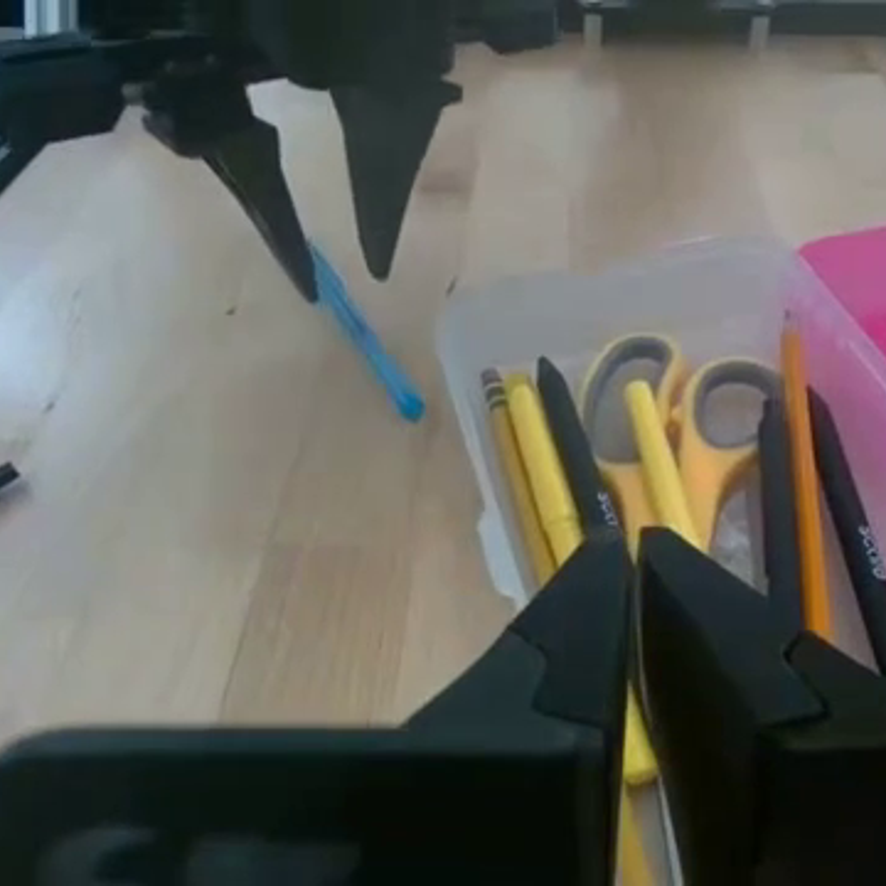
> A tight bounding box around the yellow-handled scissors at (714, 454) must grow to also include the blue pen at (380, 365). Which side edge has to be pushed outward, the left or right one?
left
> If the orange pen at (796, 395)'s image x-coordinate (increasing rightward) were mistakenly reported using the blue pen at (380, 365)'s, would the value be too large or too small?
too small
